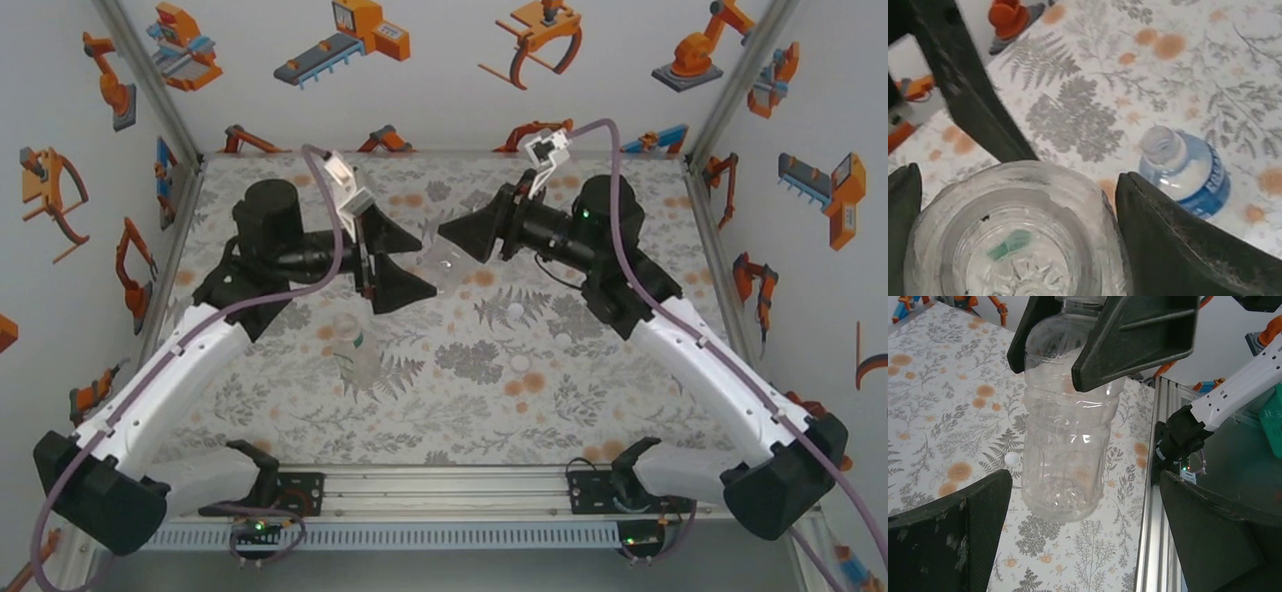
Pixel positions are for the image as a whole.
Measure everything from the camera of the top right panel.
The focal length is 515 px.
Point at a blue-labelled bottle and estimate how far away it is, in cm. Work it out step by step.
Position in the image: (1191, 177)
Edge pixels: (1144, 136), (1226, 197)
Size in pixels = sqrt((1226 - 1144)^2 + (197 - 136)^2) = 102 px
True size ≈ 8.4 cm
Depth = focal length * true size / size in pixels = 515 * 8.4 / 102 = 42.4 cm
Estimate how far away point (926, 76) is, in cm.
84.6
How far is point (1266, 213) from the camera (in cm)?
46.7
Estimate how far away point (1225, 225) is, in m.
0.480
